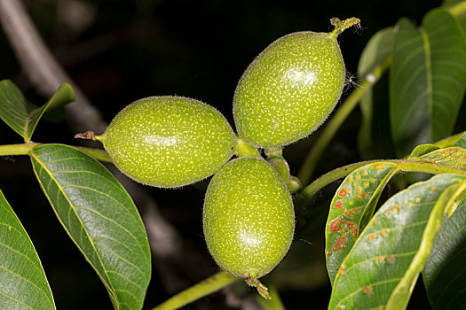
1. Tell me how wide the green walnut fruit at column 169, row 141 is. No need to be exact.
Just about 25 mm.
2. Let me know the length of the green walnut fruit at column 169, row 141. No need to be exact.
Maybe 37 mm.
